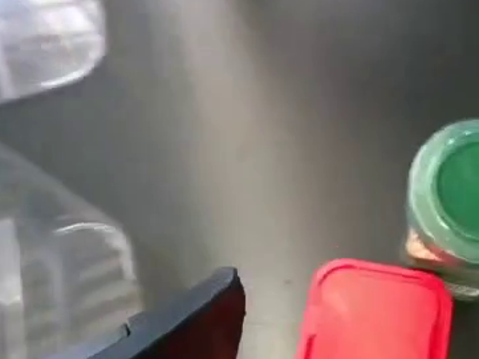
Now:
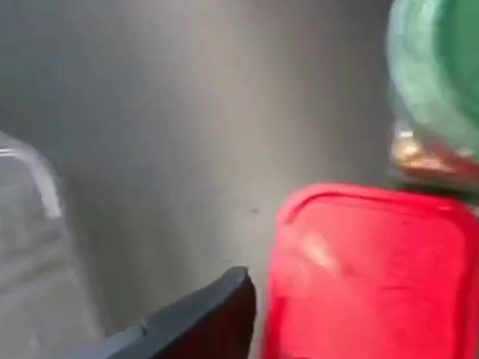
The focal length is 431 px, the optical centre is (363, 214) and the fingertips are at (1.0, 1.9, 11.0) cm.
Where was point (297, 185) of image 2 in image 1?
[325, 260]
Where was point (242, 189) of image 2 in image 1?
[278, 266]
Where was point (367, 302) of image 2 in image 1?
[370, 340]
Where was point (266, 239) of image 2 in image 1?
[296, 300]
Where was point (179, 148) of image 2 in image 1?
[232, 231]
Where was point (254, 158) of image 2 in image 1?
[290, 242]
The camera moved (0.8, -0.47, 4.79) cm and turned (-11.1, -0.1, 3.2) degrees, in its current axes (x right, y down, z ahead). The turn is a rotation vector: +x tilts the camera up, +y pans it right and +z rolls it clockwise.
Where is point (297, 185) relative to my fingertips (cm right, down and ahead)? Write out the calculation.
Match in image 1: (325, 260)
Lens distortion: small
Corrected for the turn = (325, 260) rotated by (11.1, 0.1, -3.2) degrees = (326, 178)
Parallax in x = 326 − 297 = 29 px
Pixels from centre = 326 − 363 = -37 px
Depth = (focal length × move right − pixels from centre × move ahead) ÷ parallax = (431 × 0.8 − (-37) × 4.79) ÷ 29 = (344.8 − (-177.23)) ÷ 29 = 522.03 ÷ 29 = 18.0 cm
Right of the camera = (x − centre x) × depth ÷ focal length = (297 − 363) × 18.0 ÷ 431 = -2.8 cm
Down from the camera = (y − centre y) × depth ÷ focal length = (185 − 214) × 18.0 ÷ 431 = -1.2 cm
Offset = (right, down, depth) − fingertips = (-2.8, -1.2, 18.0) − (1.0, 1.9, 11.0) = (-3.8, -3.1, 7.0) cm
Would the fingertips close on that exact spot? no
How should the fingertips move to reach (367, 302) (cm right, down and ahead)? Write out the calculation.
Match in image 1: (370, 340)
Lens distortion: small
Corrected for the turn = (370, 340) rotated by (11.1, 0.1, -3.2) degrees = (375, 253)
Parallax in y = 253 − 302 = -49 px
Pixels from centre = 253 − 214 = 39 px
Depth = (focal length × move down − pixels from centre × move ahead) ÷ parallax = (431 × (-0.47) − 39 × 4.79) ÷ (-49) = (-202.57 − 186.81) ÷ (-49) = -389.38 ÷ (-49) = 7.9 cm
Right of the camera = (x − centre x) × depth ÷ focal length = (367 − 363) × 7.9 ÷ 431 = 0.1 cm
Down from the camera = (y − centre y) × depth ÷ focal length = (302 − 214) × 7.9 ÷ 431 = 1.6 cm
Offset = (right, down, depth) − fingertips = (0.1, 1.6, 7.9) − (1.0, 1.9, 11.0) = (-0.9, -0.3, -3.1) cm
Would the fingertips close on that exact spot? maybe
